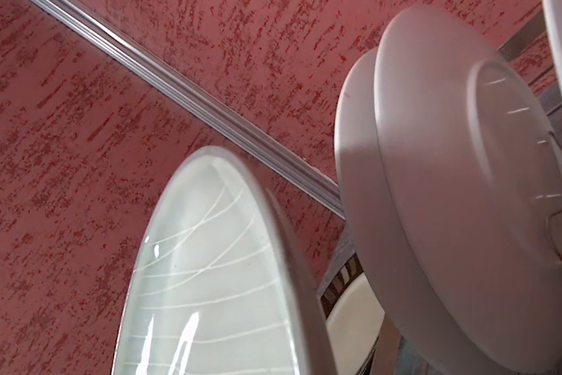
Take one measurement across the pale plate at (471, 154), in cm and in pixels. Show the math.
Actual size ≈ 18.6 cm
Edges: (407, 9), (555, 365)
Apparent size = sqrt((555 - 407)^2 + (365 - 9)^2) = 386 px
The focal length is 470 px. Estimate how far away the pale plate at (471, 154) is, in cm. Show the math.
Distance from the camera = focal length * actual size / apparent size = 470 * 18.6 / 386 = 22.6 cm
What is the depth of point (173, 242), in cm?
19.5
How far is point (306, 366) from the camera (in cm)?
8.0
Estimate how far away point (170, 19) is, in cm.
72.6
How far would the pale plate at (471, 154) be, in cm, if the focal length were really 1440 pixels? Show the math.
Distance from the camera = focal length * actual size / apparent size = 1440 * 18.6 / 386 = 69.4 cm
